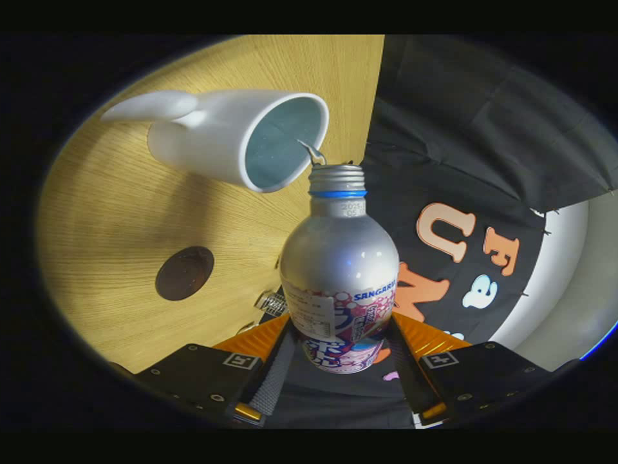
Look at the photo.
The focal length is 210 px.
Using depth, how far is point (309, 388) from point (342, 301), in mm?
Around 987 mm.
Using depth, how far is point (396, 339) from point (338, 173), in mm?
Around 115 mm.
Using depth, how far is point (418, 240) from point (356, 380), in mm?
Around 786 mm.
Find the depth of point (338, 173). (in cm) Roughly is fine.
It's 9 cm away.
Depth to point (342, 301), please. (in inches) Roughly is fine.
Approximately 4 in.
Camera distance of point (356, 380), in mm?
Depth: 687 mm.
